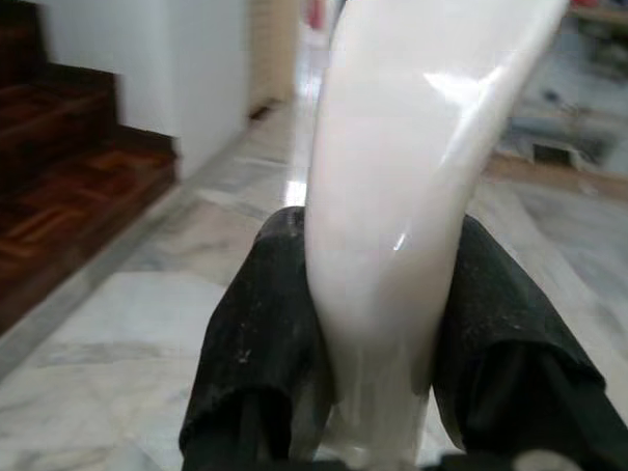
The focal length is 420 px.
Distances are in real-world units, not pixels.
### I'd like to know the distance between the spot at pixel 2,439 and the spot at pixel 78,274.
roughly 14.0 inches

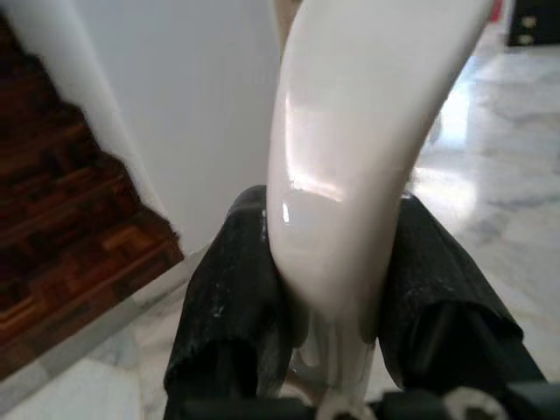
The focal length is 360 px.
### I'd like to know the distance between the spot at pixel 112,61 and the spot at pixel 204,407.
roughly 38.4 inches

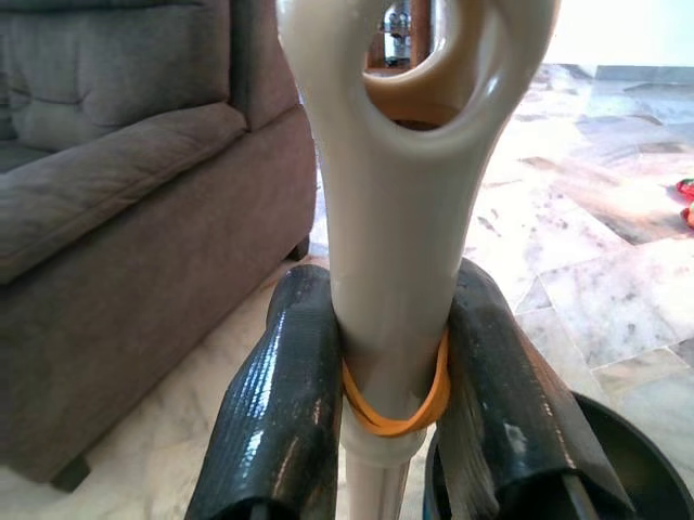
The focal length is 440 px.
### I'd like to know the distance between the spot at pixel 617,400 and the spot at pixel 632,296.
roughly 12.9 inches

